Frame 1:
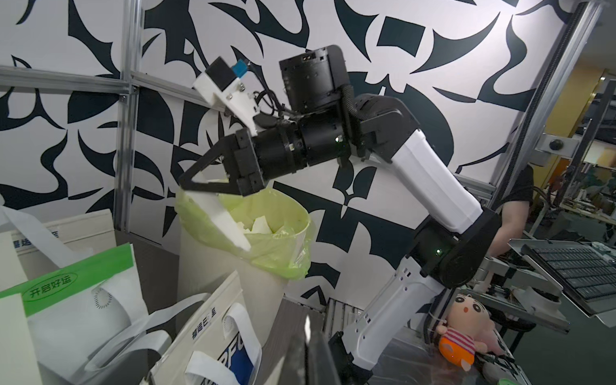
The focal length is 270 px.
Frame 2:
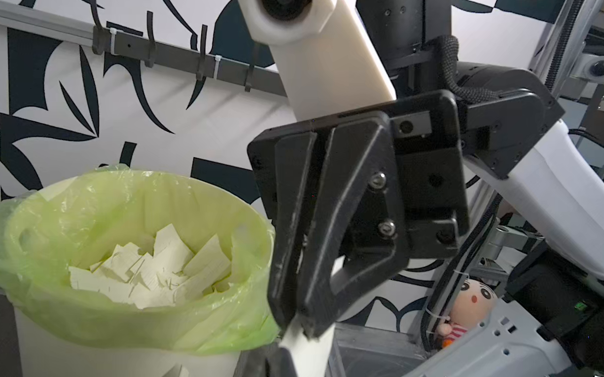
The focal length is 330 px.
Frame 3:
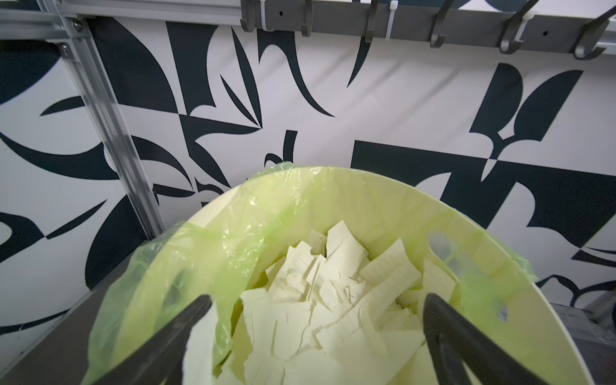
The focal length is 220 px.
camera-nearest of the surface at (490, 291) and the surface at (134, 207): The surface at (490, 291)
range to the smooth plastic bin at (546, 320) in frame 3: 14 centimeters
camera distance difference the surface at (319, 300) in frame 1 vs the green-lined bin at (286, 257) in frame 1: 37 centimeters
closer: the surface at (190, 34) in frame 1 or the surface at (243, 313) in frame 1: The surface at (243, 313) in frame 1
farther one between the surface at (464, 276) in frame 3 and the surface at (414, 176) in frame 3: The surface at (414, 176) in frame 3
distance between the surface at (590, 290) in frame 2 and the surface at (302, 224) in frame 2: 33 centimeters
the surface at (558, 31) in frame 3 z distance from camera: 23 centimeters
